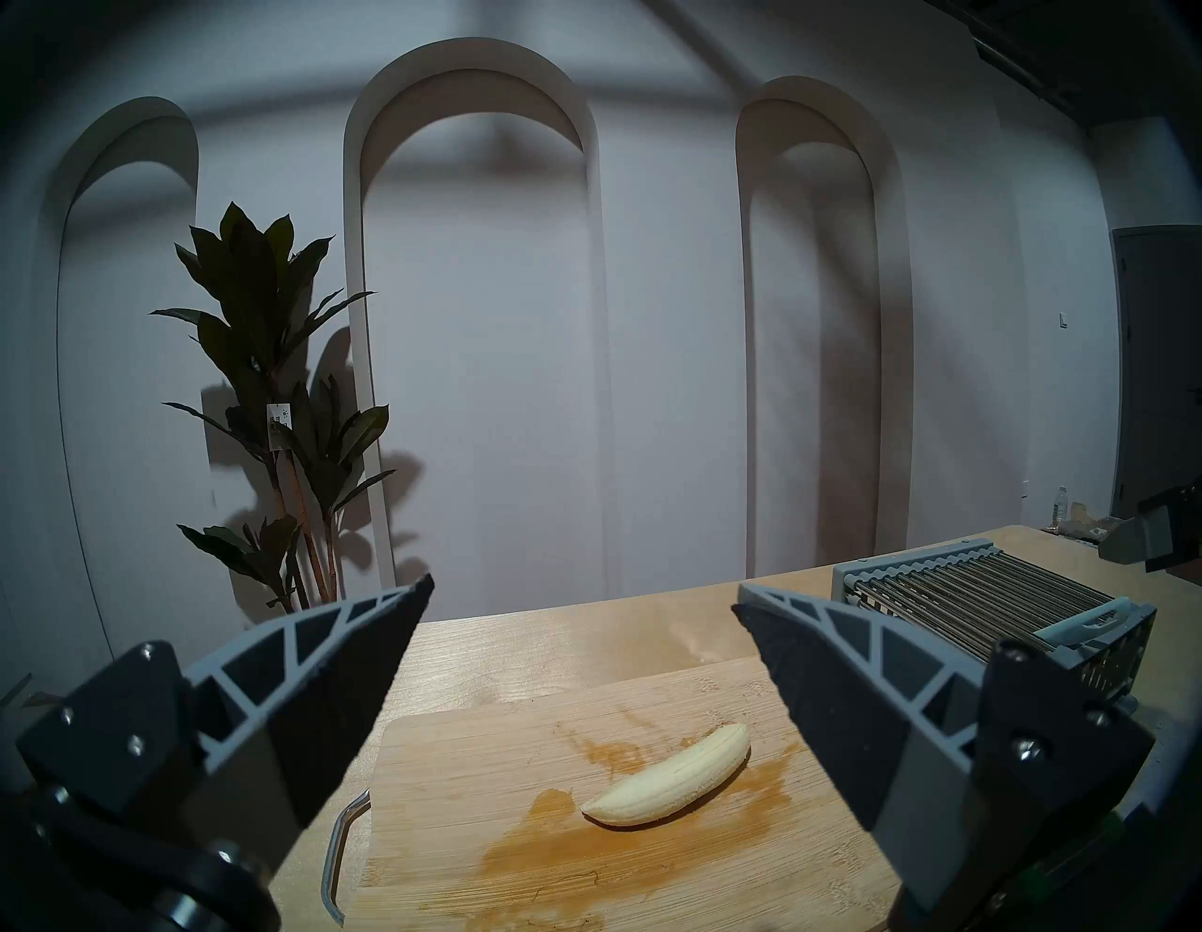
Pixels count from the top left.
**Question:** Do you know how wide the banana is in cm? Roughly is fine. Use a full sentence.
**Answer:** The width of the banana is 3 cm.

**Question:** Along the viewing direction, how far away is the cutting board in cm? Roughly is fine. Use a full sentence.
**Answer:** The distance from the camera to the cutting board is 32 cm.

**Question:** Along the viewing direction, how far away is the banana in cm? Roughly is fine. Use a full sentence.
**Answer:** The scene depth at the banana is 26 cm.

